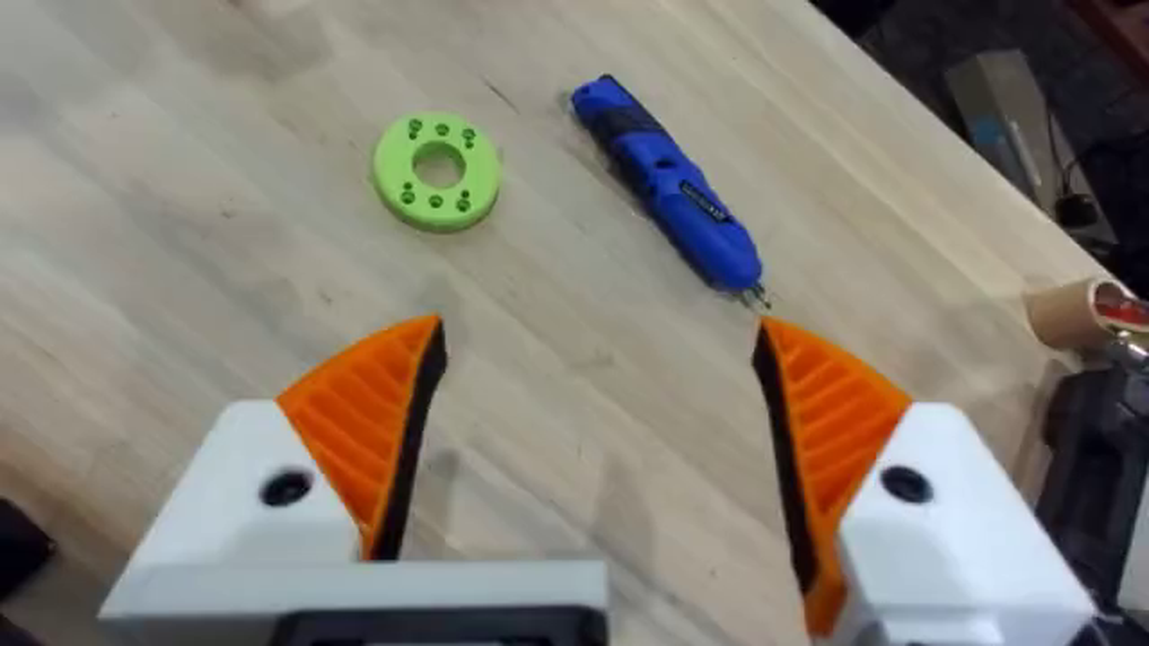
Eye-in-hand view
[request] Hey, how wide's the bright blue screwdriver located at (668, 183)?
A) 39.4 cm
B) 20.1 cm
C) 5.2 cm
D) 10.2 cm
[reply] C)
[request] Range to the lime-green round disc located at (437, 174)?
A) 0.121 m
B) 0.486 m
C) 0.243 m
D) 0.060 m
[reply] B)
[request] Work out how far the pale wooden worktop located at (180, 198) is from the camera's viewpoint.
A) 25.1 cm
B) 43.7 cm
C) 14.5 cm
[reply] B)
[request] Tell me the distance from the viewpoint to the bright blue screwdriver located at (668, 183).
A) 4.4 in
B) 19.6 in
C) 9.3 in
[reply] B)
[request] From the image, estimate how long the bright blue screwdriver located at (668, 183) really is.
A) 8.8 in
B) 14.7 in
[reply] A)
